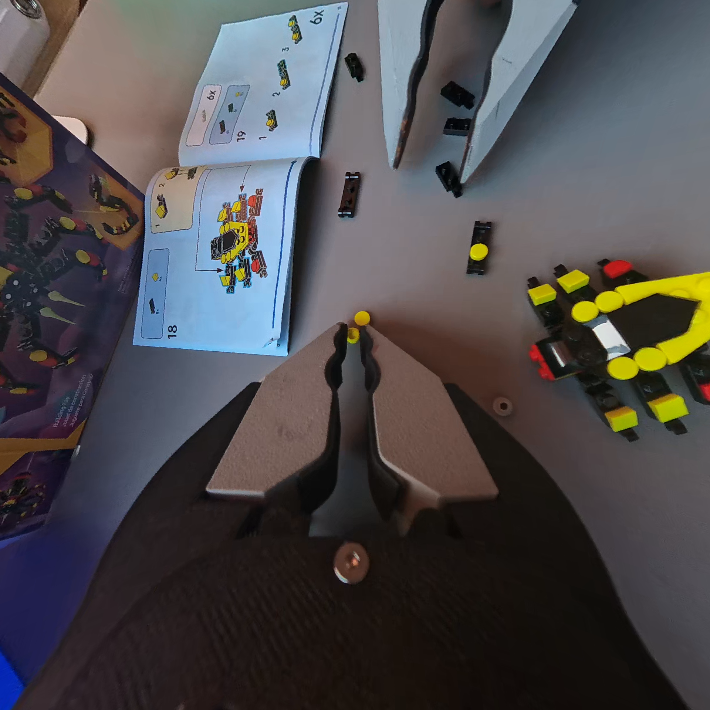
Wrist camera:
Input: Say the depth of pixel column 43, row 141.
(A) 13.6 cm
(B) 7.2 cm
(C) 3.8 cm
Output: (A)
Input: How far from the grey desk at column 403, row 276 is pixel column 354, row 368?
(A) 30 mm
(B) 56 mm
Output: (B)
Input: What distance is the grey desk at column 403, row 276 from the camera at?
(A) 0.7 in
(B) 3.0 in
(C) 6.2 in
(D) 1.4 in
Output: (C)
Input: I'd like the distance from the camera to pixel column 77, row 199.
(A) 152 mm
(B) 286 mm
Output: (A)
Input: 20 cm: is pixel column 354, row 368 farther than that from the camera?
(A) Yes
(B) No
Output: (B)
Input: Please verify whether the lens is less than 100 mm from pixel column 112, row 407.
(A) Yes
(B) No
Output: (B)
